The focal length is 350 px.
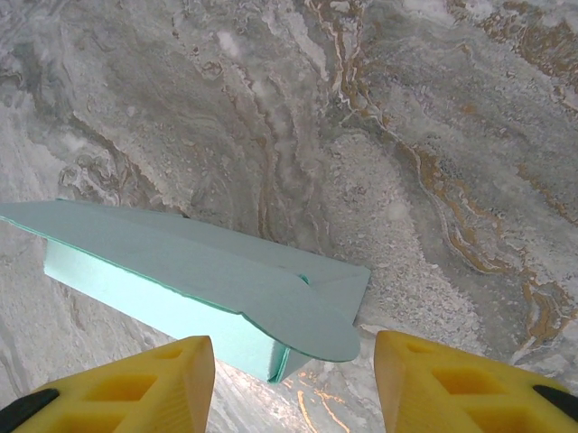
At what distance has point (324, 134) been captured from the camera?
0.247 metres

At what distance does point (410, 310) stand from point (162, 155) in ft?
0.771

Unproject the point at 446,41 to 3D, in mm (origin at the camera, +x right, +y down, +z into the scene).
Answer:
(99, -111, 222)

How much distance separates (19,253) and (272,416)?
32.1 cm

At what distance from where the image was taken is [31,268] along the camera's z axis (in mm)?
358

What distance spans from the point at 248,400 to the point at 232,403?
1.4cm

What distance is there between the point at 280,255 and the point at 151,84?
23.1 centimetres

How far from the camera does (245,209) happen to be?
0.867ft

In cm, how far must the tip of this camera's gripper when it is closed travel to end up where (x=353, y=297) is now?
10.4

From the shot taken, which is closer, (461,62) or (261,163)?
(461,62)

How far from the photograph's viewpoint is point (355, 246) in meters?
0.227

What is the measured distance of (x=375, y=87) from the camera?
0.237 metres

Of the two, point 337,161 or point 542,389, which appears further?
point 337,161

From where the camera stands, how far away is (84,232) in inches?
6.43

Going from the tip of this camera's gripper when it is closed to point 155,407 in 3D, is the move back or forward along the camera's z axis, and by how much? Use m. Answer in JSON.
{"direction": "back", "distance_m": 0.034}

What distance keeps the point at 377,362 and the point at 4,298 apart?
0.429 metres

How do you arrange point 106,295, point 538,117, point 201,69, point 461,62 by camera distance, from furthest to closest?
point 201,69 > point 461,62 > point 538,117 > point 106,295

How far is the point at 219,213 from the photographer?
0.274 m

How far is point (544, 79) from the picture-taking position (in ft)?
0.646

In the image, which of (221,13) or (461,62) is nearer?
(461,62)

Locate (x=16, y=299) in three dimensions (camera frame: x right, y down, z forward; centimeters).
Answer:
(-28.2, 8.6, 36.0)

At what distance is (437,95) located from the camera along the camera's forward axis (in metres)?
0.220

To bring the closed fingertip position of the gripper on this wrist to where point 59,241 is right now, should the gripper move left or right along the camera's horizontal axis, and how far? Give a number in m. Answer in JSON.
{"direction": "left", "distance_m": 0.102}

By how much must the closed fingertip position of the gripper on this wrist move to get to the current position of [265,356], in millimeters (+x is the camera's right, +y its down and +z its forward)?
(-10, 17, 38)

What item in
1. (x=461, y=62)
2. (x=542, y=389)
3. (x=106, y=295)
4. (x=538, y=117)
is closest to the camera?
(x=542, y=389)

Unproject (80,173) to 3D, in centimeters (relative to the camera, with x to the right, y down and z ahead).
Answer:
(-20.8, -4.3, 34.8)

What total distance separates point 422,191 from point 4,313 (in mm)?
424
